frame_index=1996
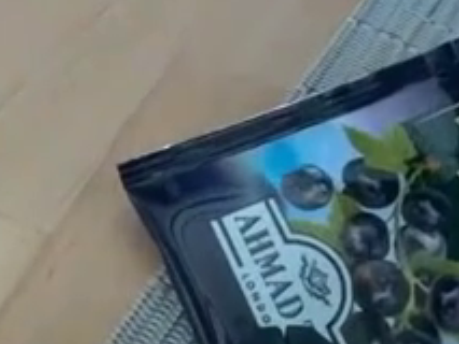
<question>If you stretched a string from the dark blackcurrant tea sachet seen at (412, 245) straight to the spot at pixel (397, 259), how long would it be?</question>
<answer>0.4 cm or so.</answer>
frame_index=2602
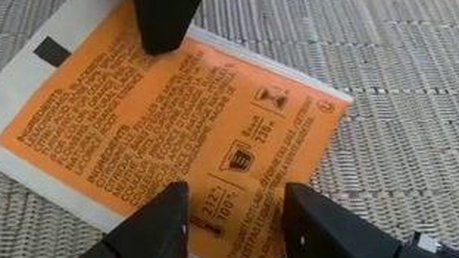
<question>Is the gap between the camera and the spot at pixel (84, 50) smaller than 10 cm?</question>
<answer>no</answer>
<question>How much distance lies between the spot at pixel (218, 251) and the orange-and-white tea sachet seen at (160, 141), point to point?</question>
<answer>They're about 3.3 cm apart.</answer>
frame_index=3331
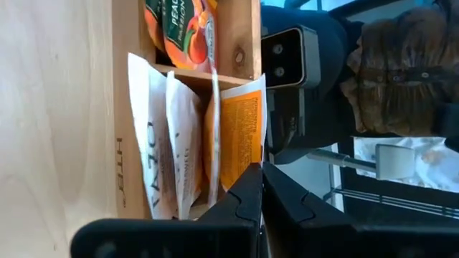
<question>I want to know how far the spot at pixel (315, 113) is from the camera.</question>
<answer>Maybe 61.9 cm.</answer>
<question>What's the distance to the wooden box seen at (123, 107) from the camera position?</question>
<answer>I'd estimate 14.7 cm.</answer>
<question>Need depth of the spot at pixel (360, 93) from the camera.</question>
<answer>About 54.4 cm from the camera.</answer>
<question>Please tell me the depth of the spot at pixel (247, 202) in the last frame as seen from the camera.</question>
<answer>It's about 6.6 cm away.</answer>
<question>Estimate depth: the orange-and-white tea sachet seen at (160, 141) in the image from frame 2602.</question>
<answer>It's 12.9 cm away.</answer>
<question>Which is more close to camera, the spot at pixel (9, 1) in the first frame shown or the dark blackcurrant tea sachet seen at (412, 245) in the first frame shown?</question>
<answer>The dark blackcurrant tea sachet seen at (412, 245) in the first frame shown is the nearer one.</answer>
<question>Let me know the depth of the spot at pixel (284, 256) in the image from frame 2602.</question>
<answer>It's 12.1 cm away.</answer>
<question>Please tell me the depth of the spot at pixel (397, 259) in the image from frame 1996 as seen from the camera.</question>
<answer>Depth: 11.1 cm.</answer>
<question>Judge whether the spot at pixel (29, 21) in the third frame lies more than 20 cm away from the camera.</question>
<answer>no</answer>
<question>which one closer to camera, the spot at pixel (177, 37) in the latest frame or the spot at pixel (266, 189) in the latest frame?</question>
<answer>That would be the spot at pixel (266, 189) in the latest frame.</answer>
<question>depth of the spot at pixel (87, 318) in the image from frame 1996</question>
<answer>Its depth is about 10.2 cm.</answer>
